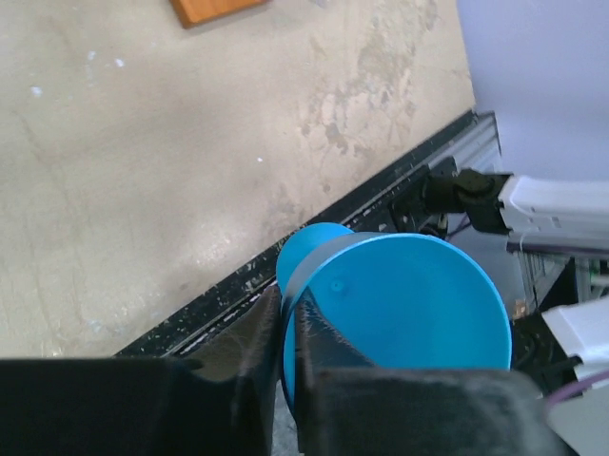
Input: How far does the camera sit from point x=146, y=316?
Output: ~35.4 cm
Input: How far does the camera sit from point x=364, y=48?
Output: ~52.9 cm
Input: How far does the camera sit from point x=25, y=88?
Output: ~28.6 cm
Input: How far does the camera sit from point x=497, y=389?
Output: ~3.1 cm
